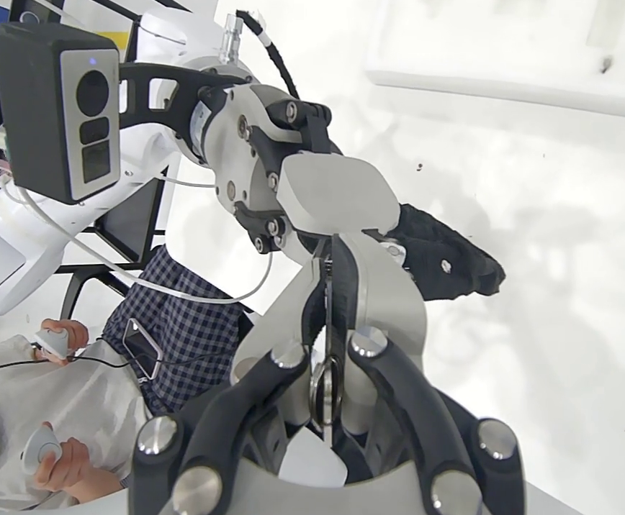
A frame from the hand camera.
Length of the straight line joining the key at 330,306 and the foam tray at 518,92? 35.7 cm
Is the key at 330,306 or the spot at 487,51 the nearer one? the key at 330,306
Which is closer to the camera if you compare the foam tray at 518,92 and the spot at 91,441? the foam tray at 518,92
